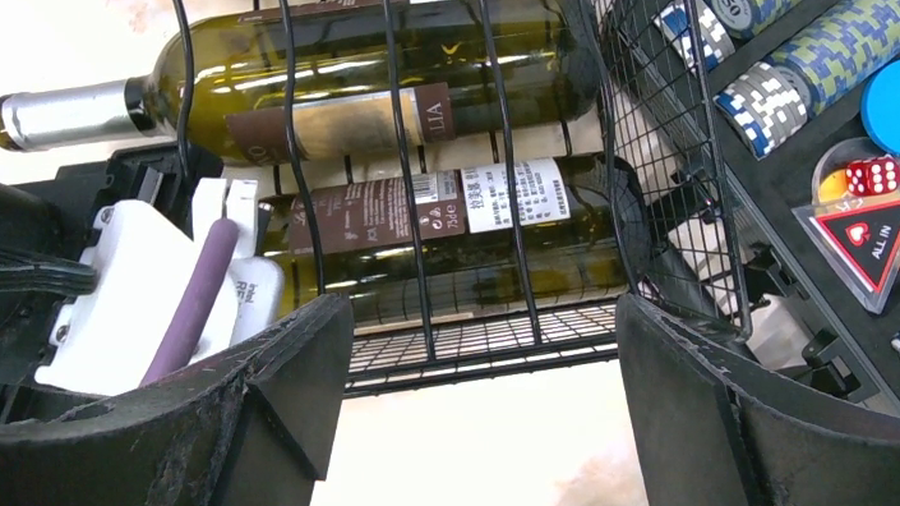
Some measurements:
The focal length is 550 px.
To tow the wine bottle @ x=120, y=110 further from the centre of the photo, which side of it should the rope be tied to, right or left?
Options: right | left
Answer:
left
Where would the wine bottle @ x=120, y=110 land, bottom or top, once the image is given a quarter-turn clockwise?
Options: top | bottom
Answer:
top
